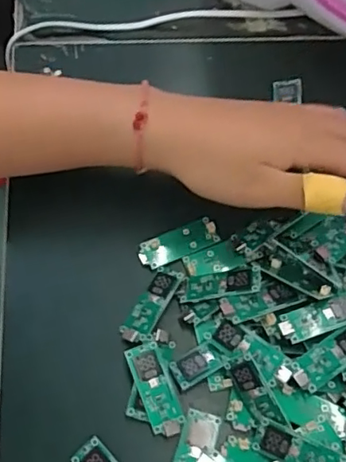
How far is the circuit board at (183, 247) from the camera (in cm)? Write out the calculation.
Opposite edges: (139, 260), (216, 228)
True size ≈ 5.2 cm
Apparent size = √((216 − 139)² + (260 − 228)²) = 83 px
Focal length ≈ 560 px
Depth = focal length × true size / apparent size = 560 × 5.2 / 83 = 35.1 cm
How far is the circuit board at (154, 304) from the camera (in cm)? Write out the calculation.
Opposite edges: (174, 275), (129, 343)
True size ≈ 4.8 cm
Apparent size = √((174 − 129)² + (343 − 275)²) = 82 px
Depth = focal length × true size / apparent size = 560 × 4.8 / 82 = 32.8 cm
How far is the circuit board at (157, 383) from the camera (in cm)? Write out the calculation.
Opposite edges: (141, 343), (171, 436)
True size ≈ 5.4 cm
Apparent size = √((171 − 141)² + (436 − 343)²) = 98 px
Depth = focal length × true size / apparent size = 560 × 5.4 / 98 = 30.9 cm
